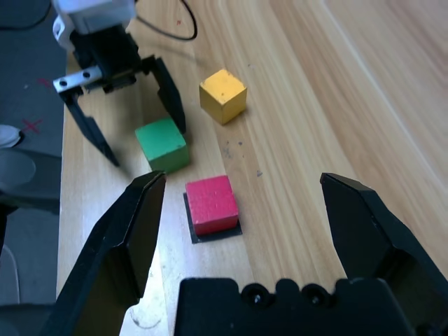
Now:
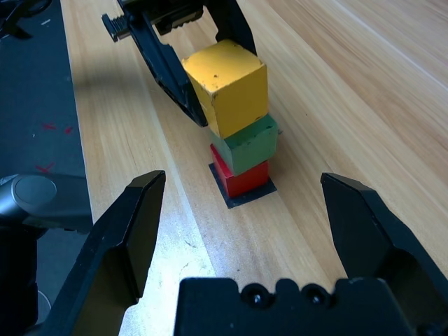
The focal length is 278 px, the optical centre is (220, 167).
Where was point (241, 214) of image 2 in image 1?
[203, 252]
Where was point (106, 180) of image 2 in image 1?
[80, 190]
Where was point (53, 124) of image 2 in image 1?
[48, 80]
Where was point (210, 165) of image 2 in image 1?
[184, 195]
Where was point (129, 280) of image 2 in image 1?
on the gripper
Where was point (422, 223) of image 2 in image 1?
hidden
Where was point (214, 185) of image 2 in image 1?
[184, 217]
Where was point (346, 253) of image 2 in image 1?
on the gripper
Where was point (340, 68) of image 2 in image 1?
[333, 116]
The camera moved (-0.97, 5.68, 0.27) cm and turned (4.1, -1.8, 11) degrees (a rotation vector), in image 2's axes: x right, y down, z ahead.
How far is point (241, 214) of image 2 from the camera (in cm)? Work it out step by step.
In image 1: (203, 252)
Lens distortion: small
Without the rotation = (203, 252) rotated by (-4.1, 1.8, -11) degrees = (230, 275)
Parallax in y = 275 - 214 = 61 px
Pixels from centre = 275 - 167 = 108 px
Depth = (focal length · move down - pixels from centre · move ahead) / parallax = (278 · 5.68 - 108 · 0.27) / 61 = (1579.04 - 29.16) / 61 = 1549.88 / 61 = 25.4 cm
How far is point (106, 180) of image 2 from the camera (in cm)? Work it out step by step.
In image 1: (80, 190)
Lens distortion: small
Without the rotation = (80, 190) rotated by (-4.1, 1.8, -11) degrees = (98, 235)
Parallax in y = 235 - 180 = 55 px
Pixels from centre = 235 - 167 = 68 px
Depth = (focal length · move down - pixels from centre · move ahead) / parallax = (278 · 5.68 - 68 · 0.27) / 55 = (1579.04 - 18.36) / 55 = 1560.68 / 55 = 28.4 cm
